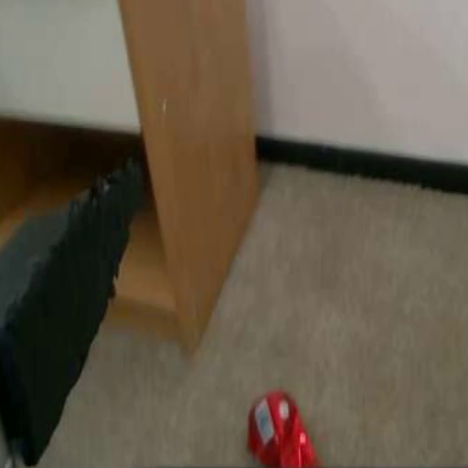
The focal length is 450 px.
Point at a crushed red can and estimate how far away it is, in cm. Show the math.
Location: (280, 442)
Opposite edges: (248, 448), (304, 425)
Size in the image = sqrt((304 - 248)^2 + (448 - 425)^2) = 61 px
True size: about 6.9 cm
Distance = focal length * true size / size in the image = 450 * 6.9 / 61 = 50.9 cm
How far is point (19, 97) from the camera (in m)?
0.522
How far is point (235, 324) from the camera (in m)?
0.677
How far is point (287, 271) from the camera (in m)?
0.745
